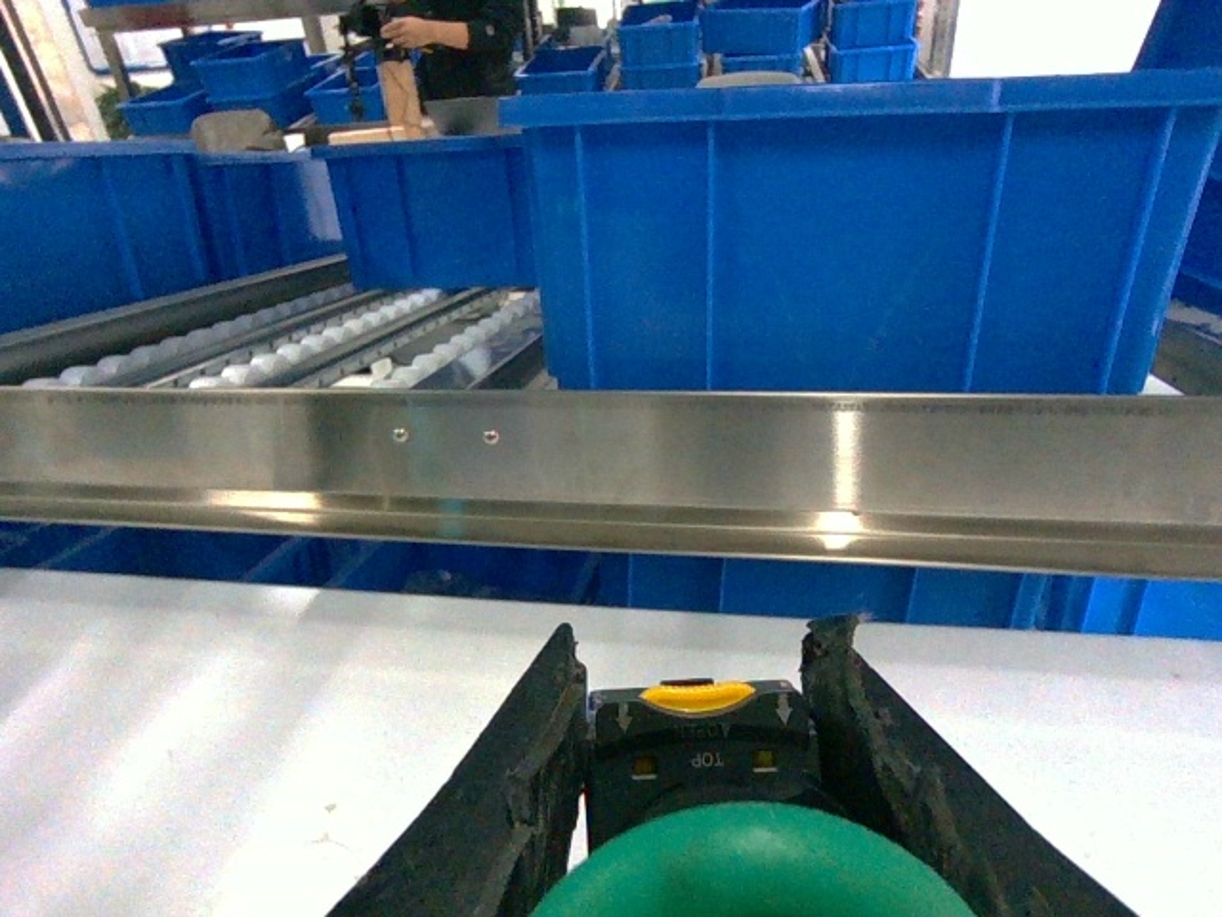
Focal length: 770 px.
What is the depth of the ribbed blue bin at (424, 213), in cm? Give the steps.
Actual span: about 16.0 cm
Opposite edges: (420, 141), (428, 284)
Span in pixels = sqrt((428 - 420)^2 + (284 - 141)^2) = 143 px
Distance = focal length * actual span / span in pixels = 770 * 16.0 / 143 = 86.2 cm
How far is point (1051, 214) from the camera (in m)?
0.358
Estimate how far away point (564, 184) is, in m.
0.390
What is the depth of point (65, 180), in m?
0.739
